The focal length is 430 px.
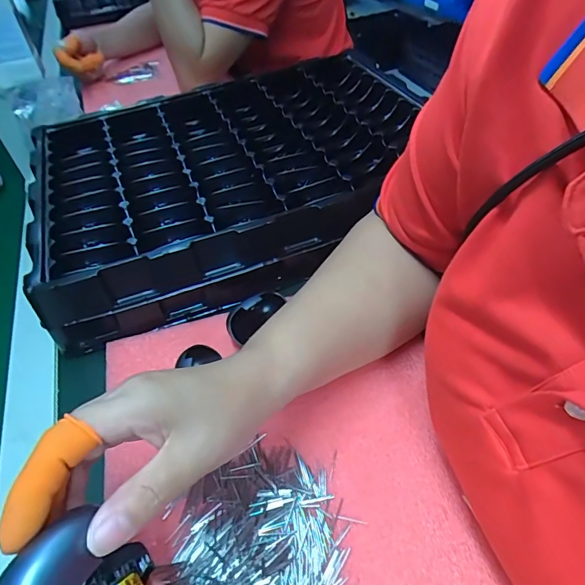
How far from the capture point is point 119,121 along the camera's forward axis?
22.25 inches

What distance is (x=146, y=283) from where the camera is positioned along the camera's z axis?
14.64 inches

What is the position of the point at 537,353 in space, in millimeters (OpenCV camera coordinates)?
(111, 28, 196)

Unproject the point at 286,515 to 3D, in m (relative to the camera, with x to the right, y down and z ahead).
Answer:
(-0.004, 0.142, 0.275)

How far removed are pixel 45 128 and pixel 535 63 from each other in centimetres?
56.6

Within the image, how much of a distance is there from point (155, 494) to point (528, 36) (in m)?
0.26

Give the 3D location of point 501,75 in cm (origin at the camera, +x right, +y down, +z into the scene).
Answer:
(9.5, -9.9, 19.6)

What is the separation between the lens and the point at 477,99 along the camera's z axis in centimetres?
20.8

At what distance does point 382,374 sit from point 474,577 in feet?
0.46

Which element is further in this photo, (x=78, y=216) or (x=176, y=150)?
(x=176, y=150)

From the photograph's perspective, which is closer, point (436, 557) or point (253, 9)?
point (436, 557)

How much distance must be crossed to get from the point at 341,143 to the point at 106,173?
27.6 cm

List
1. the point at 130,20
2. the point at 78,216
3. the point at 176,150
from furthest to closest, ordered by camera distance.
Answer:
the point at 130,20, the point at 176,150, the point at 78,216

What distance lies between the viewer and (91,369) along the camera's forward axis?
1.282ft

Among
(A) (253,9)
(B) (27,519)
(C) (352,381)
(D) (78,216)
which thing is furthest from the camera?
(A) (253,9)

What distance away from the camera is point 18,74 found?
0.52m

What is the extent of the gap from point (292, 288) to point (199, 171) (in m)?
0.16

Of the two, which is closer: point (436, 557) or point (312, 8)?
point (436, 557)

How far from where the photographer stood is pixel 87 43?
85.9 cm

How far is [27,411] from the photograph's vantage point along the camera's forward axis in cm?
35.5

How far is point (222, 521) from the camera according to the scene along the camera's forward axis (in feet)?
0.91

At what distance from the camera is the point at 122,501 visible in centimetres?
19.3

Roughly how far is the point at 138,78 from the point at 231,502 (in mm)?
836
